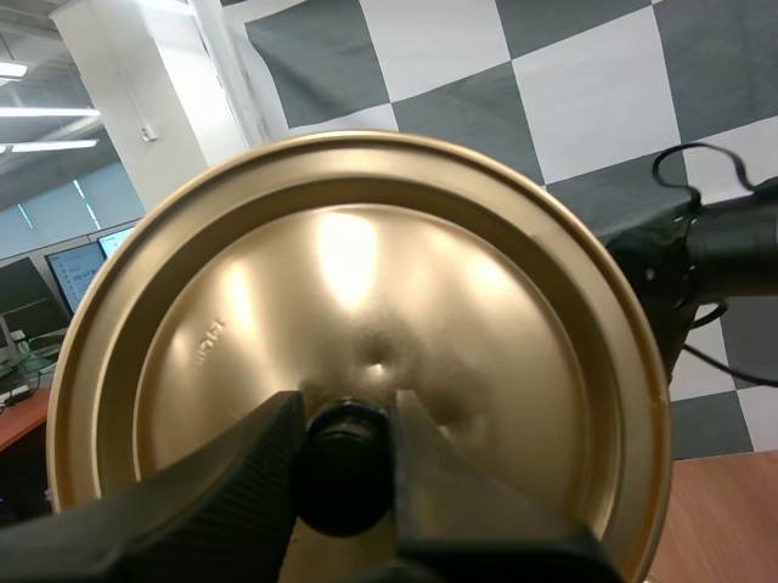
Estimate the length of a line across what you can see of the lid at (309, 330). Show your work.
Actual span ≈ 17.4 cm
Opposite edges: (84, 302), (663, 375)
Span in the image = √((663 − 84)² + (375 − 302)²) = 584 px
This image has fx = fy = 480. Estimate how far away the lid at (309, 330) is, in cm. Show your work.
Distance from the camera = focal length × actual span / span in the image = 480 × 17.4 / 584 = 14.3 cm
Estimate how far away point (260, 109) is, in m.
0.658
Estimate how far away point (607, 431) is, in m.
0.138
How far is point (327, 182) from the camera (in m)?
0.148
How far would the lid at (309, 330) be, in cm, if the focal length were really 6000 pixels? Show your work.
Distance from the camera = focal length × actual span / span in the image = 6000 × 17.4 / 584 = 178.8 cm
